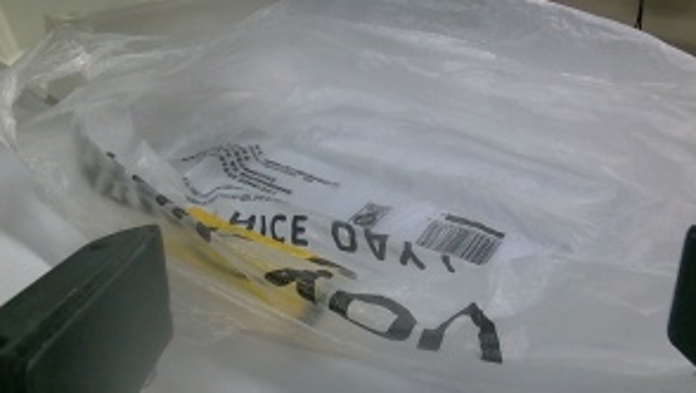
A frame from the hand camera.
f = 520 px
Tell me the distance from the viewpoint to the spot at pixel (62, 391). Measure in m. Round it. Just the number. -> 0.06
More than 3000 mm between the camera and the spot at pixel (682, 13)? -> no
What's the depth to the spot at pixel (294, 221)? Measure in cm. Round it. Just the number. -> 24
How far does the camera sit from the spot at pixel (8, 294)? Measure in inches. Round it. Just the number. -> 9
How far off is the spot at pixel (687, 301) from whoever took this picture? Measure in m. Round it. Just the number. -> 0.08
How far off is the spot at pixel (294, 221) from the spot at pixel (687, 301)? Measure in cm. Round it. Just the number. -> 17
